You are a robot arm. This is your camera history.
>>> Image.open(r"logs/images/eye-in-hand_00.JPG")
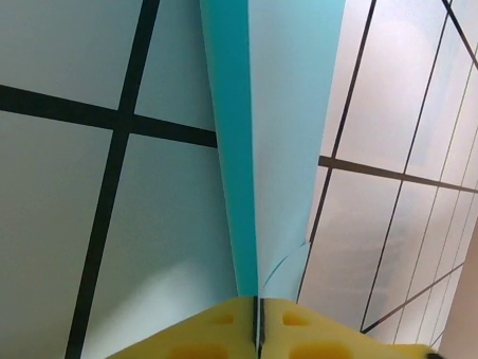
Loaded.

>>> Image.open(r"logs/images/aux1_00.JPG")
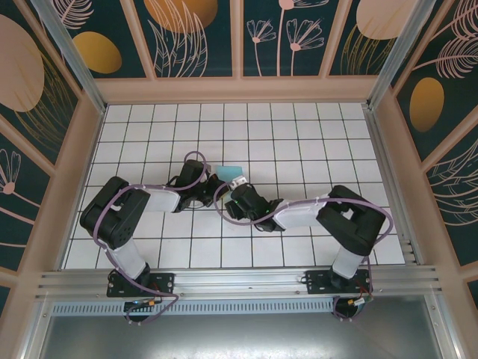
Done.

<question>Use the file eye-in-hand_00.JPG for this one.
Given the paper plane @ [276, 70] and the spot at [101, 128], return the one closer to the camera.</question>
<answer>the spot at [101, 128]</answer>
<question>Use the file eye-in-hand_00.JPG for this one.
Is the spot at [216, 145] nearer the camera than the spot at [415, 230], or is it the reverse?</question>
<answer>the spot at [216, 145]</answer>
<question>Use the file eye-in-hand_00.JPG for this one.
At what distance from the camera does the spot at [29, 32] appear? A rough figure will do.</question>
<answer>0.07m</answer>
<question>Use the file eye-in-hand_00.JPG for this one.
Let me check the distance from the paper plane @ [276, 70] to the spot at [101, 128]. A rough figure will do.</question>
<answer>0.06m</answer>
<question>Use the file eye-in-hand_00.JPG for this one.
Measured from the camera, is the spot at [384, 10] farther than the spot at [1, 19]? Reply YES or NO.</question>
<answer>YES</answer>
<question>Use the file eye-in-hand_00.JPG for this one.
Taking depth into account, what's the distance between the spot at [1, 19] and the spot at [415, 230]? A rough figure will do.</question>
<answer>0.30m</answer>
